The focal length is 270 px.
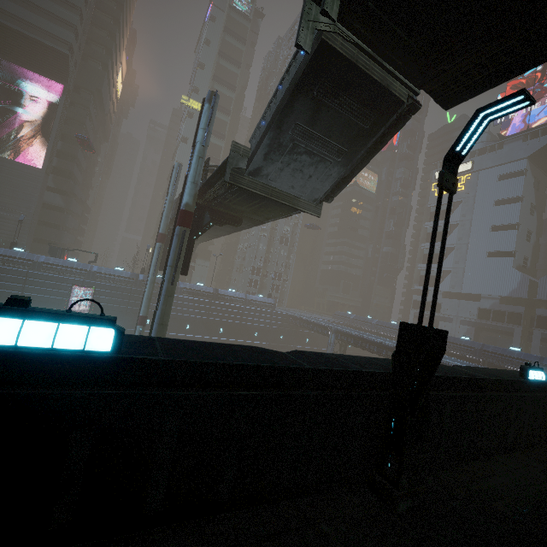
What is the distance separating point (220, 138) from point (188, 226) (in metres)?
54.0

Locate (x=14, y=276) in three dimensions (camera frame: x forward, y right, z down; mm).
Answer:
(34156, -32288, 374)

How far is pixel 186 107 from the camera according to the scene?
68125 millimetres

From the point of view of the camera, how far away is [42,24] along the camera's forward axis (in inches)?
1609

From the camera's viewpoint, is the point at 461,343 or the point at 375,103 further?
the point at 461,343

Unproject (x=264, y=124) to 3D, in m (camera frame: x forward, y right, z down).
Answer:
(12.14, -0.40, -6.62)

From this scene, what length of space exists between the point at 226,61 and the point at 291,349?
66.0 m

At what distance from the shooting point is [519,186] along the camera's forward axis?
5897cm

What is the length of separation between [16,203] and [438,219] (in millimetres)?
57673

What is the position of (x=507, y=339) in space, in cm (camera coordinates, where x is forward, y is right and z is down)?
(5525, 4722, 1338)

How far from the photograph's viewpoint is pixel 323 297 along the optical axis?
261 ft

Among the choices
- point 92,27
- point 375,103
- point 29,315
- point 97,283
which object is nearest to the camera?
point 29,315

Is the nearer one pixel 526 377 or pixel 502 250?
pixel 526 377

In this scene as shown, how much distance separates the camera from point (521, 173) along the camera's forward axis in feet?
195

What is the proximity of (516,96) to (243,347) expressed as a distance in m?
6.03

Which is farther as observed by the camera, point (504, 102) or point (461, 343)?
point (461, 343)

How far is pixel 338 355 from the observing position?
20.2ft

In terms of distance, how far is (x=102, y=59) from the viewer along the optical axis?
162 ft

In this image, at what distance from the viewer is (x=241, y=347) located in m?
4.98

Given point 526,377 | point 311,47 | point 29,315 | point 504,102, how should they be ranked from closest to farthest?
point 29,315 < point 504,102 < point 526,377 < point 311,47

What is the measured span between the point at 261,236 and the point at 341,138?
53.9 metres

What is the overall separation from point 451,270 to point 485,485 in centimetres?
7363

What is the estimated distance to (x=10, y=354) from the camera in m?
2.77
